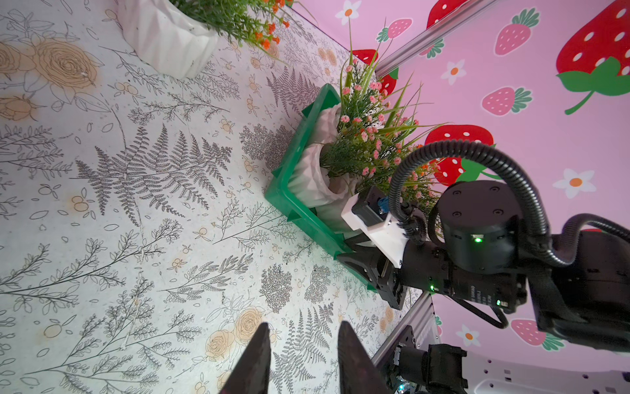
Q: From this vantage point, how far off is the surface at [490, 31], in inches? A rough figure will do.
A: 23 inches
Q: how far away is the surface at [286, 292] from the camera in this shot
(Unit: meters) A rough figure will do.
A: 0.33 meters
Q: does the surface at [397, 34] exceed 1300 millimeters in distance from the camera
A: No
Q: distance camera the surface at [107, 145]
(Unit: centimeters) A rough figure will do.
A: 21 centimeters
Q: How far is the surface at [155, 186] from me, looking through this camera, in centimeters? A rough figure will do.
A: 24 centimeters
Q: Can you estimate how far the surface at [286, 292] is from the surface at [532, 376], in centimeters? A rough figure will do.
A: 42 centimeters
